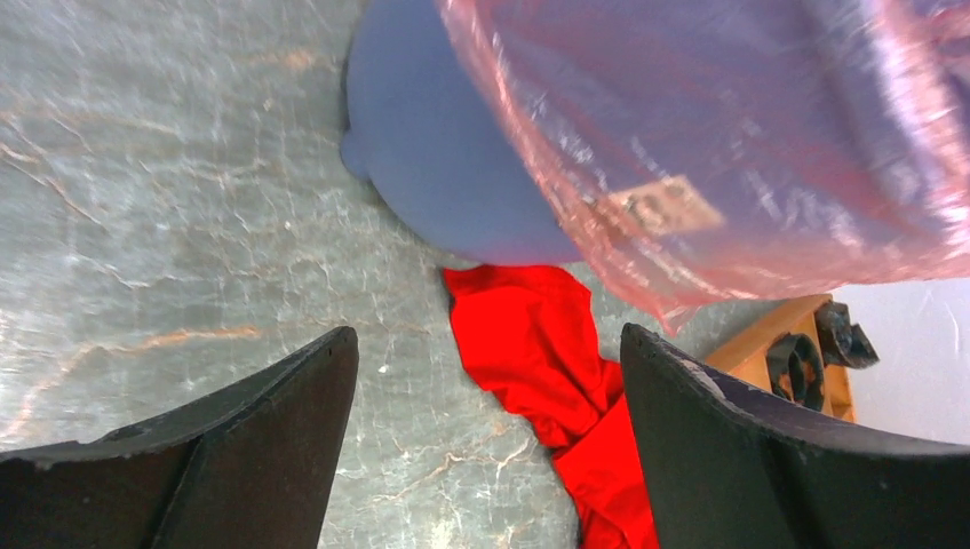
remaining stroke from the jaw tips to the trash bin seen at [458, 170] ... 10.6cm
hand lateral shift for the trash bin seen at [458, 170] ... left by 1.4cm
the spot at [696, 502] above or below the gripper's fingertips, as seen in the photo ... below
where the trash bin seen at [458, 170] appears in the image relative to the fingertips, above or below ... above
